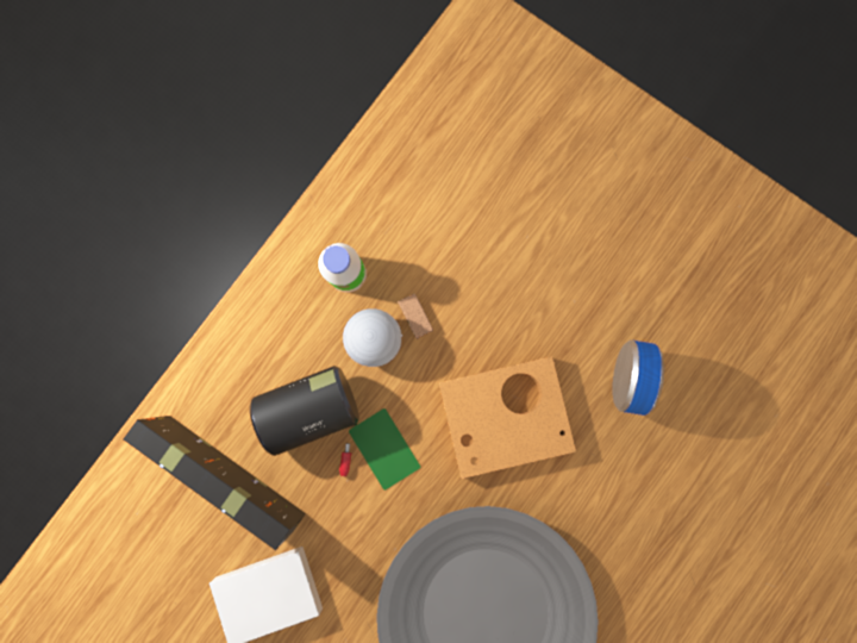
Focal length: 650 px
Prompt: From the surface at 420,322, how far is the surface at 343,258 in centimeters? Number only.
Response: 14

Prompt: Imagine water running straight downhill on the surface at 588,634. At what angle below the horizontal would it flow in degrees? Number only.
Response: 22

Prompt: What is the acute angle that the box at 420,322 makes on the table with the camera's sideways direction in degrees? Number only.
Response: 63

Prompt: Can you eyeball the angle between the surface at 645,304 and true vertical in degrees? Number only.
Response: 90

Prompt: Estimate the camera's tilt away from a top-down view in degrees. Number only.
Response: 5

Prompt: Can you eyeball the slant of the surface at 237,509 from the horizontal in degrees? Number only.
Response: 0

